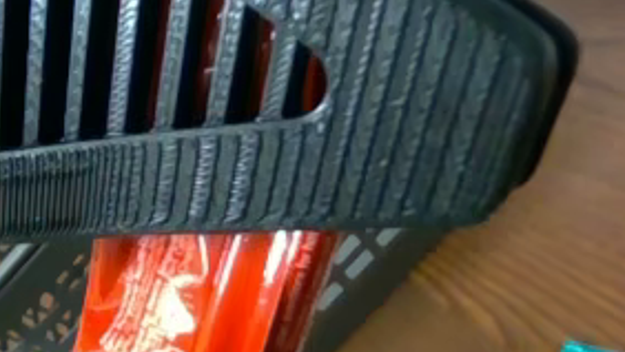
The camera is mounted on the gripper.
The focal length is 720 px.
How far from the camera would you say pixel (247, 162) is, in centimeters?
6.0 centimeters.
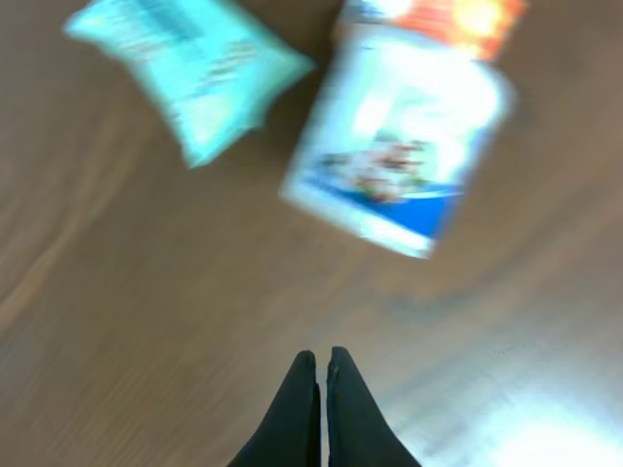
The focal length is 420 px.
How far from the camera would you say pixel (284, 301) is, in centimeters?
25.7 centimeters.
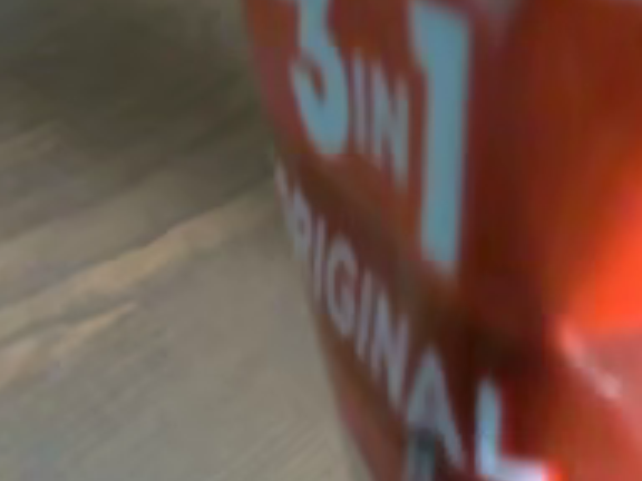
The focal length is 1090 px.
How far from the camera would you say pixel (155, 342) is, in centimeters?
48.7 centimeters.
